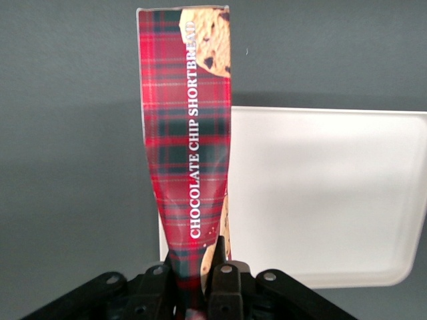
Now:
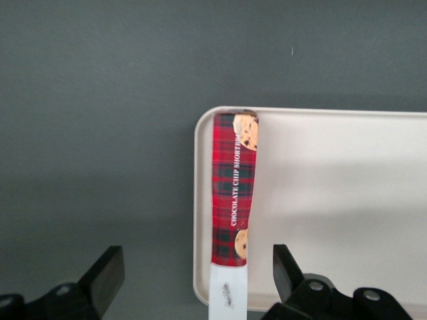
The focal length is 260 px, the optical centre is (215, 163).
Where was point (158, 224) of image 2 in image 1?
[131, 212]
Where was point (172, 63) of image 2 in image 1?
hidden
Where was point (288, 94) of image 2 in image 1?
[245, 91]
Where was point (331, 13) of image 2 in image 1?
[282, 16]
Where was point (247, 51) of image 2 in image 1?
hidden
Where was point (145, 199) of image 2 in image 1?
[118, 189]
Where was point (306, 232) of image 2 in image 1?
[264, 211]
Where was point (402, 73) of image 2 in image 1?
[342, 72]
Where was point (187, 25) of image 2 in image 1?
hidden
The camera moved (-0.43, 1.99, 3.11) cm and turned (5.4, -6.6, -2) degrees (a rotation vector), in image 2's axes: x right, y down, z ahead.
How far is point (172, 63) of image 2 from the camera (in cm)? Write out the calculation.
Same point in image 1: hidden, so can't triangulate
Depth by eye ≈ 28.4 cm
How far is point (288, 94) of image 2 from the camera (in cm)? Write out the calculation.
Same point in image 1: (245, 91)
Lens distortion: small
Without the rotation = (245, 91) rotated by (-5.4, 6.6, 2) degrees = (277, 117)
Parallax in y = 117 − 94 = 23 px
Pixels from centre = 117 − 163 = -46 px
Depth = (focal length × move down − pixels from centre × move ahead) ÷ parallax = (260 × 1.99 − (-46) × 3.11) ÷ 23 = (517.4 − (-143.06)) ÷ 23 = 660.46 ÷ 23 = 28.7 cm
